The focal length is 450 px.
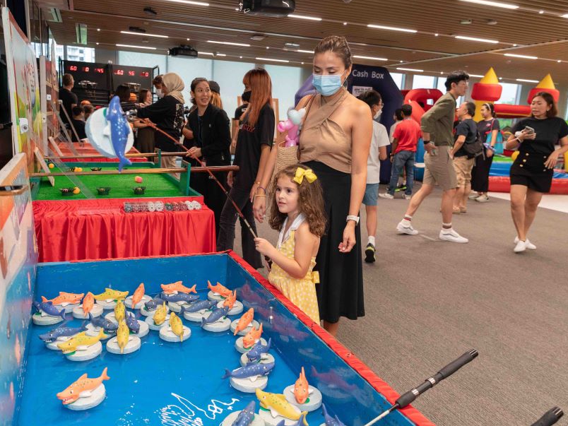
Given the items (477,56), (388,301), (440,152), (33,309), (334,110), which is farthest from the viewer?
(477,56)

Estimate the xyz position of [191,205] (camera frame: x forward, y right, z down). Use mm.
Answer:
(2500, -520, -44)

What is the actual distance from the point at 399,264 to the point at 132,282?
266 centimetres

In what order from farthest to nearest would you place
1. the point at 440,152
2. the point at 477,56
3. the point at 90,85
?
the point at 477,56 → the point at 90,85 → the point at 440,152

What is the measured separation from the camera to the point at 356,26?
9.18 meters

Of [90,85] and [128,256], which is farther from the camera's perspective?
[90,85]

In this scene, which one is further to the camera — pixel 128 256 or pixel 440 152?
pixel 440 152

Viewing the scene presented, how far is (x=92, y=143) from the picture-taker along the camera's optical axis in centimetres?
73

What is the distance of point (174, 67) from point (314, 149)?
1444 centimetres

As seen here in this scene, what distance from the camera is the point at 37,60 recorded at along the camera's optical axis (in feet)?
15.1

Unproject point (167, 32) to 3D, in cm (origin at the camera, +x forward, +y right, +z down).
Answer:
(1031, -271, -419)

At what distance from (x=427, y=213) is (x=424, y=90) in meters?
5.27

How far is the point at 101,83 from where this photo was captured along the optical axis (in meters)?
9.15

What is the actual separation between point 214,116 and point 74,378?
2.29 meters

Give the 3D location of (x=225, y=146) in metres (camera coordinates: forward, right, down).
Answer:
(3.25, -0.43, -0.48)

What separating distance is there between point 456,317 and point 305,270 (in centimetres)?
168

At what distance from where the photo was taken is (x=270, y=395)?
1.13 meters

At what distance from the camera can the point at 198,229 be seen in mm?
2446

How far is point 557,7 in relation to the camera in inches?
286

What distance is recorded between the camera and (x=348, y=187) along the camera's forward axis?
1.93 metres

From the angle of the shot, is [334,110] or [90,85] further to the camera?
[90,85]

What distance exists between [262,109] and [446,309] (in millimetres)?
1769

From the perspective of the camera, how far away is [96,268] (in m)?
1.75
